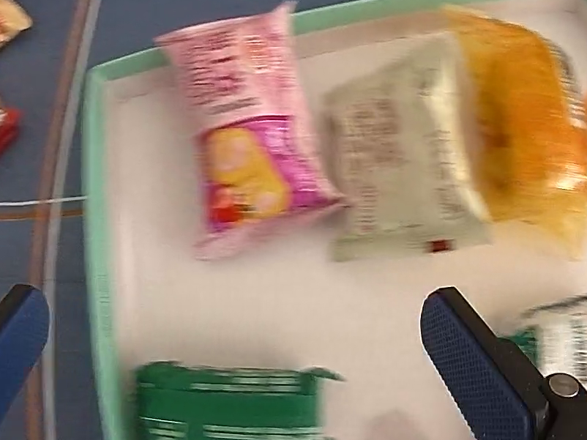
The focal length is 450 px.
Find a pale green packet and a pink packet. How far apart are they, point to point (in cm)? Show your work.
Pale green packet: at (395, 121), depth ≈ 16.9 cm
Pink packet: at (236, 72), depth ≈ 18.1 cm
Gap across the image ≈ 6.6 cm
Depth gap = 18.1 - 16.9 = 1.2 cm
Distance = √(gap across the image² + depth gap²) = √(6.6² + 1.2²) = 6.7 cm
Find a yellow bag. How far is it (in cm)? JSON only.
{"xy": [533, 167], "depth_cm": 14.3}
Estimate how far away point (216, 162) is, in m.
0.175
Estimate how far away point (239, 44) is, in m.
0.186
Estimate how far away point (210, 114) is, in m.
0.179
